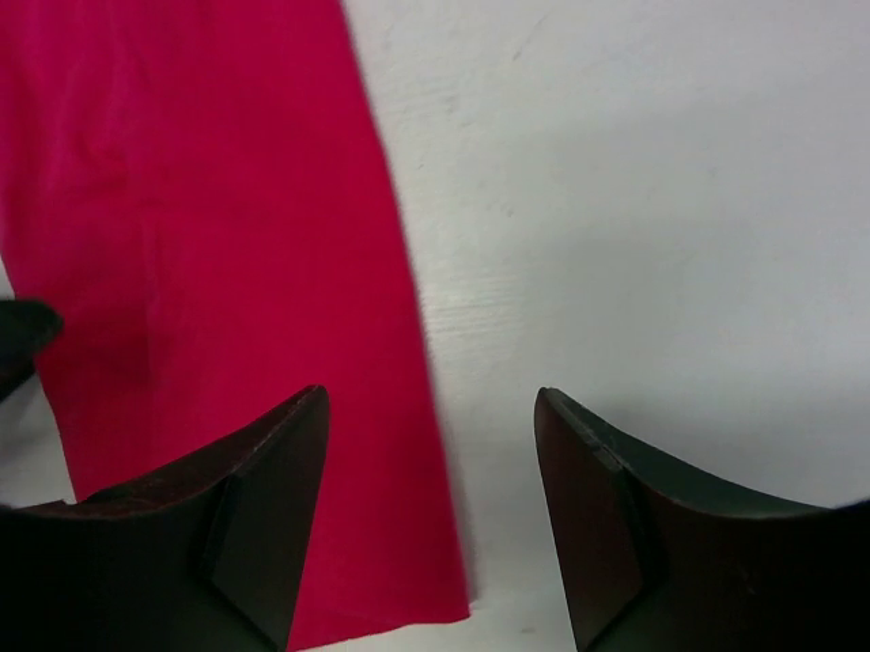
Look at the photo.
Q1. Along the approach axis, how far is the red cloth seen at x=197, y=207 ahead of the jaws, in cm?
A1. 11.2cm.

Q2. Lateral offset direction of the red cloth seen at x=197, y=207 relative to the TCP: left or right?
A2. Left.

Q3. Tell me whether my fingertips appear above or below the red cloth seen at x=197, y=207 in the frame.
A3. Below.

